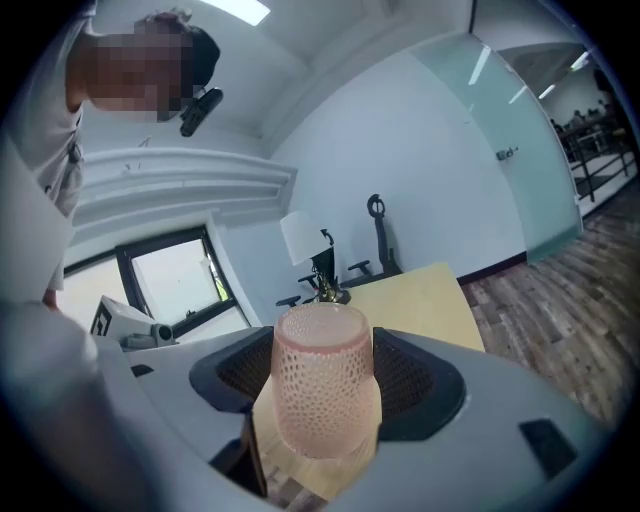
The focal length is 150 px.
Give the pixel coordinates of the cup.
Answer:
(322,345)

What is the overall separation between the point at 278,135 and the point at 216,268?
2012 millimetres

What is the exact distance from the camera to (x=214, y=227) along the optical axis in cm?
132.1

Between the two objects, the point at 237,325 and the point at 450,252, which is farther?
the point at 237,325

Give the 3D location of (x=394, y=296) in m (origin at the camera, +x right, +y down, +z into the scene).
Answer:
(0.219, 0.121, 0.415)

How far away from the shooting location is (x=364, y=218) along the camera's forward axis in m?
1.534

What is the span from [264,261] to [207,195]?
971 mm

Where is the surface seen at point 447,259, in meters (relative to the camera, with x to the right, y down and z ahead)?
(1.196, 0.037, 1.185)

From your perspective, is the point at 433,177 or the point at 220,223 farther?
the point at 220,223

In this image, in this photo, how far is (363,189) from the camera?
4.762ft

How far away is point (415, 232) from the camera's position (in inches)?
51.01

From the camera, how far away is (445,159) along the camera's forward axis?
961 mm

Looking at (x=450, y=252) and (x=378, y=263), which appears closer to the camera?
(x=450, y=252)

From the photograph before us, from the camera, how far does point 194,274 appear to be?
1.368 meters

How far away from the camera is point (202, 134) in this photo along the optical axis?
140.3 centimetres

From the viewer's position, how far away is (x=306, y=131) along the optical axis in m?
1.597

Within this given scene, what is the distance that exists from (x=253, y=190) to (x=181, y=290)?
1.444 metres

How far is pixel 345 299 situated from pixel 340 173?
4.777 feet
